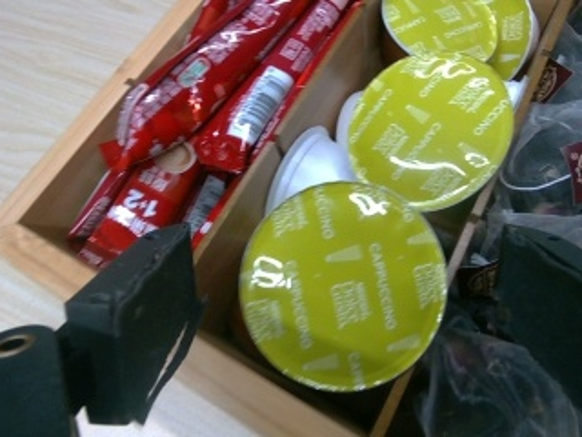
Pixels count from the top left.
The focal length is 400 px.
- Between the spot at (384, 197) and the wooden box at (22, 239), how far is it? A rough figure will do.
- 12 cm
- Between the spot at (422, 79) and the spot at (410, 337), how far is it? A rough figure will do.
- 8 cm
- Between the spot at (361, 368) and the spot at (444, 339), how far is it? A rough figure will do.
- 3 cm
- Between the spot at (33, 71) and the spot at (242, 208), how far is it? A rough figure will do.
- 25 cm
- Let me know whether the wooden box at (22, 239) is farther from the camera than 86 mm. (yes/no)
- yes
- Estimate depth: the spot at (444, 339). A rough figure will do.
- 12 cm
